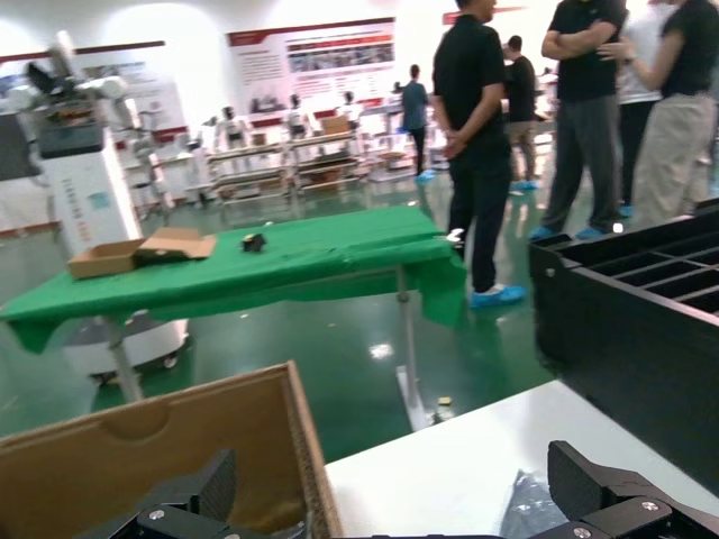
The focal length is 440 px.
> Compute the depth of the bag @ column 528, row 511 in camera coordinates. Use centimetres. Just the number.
37.4
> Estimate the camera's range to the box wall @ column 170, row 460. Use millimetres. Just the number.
320
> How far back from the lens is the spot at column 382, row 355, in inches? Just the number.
78.3
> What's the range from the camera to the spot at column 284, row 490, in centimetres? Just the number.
35.2
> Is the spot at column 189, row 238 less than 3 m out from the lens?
yep
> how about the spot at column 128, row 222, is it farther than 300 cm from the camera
nope
